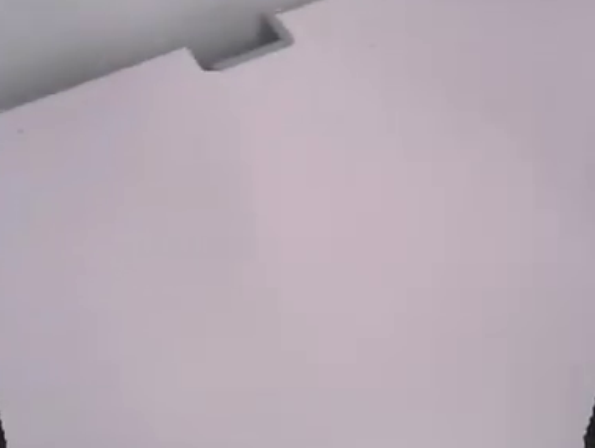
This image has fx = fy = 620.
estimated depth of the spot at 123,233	32.5 centimeters
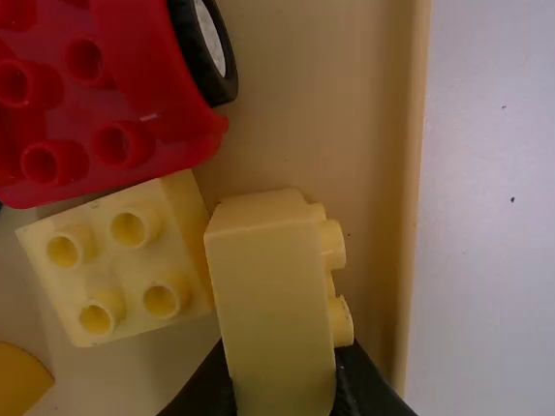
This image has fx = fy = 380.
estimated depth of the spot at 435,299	9.8 centimeters
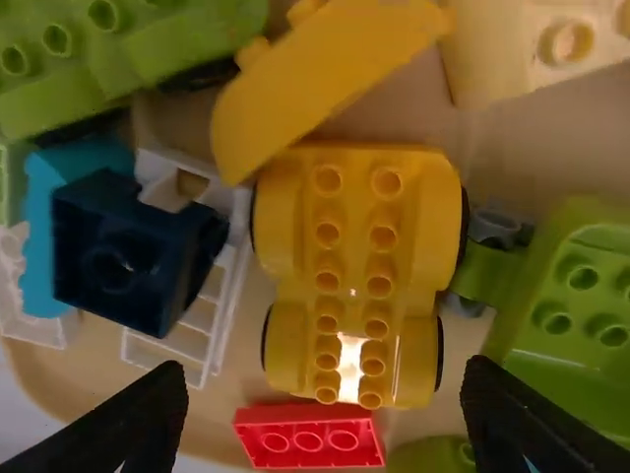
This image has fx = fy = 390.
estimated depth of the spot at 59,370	20.1 centimeters
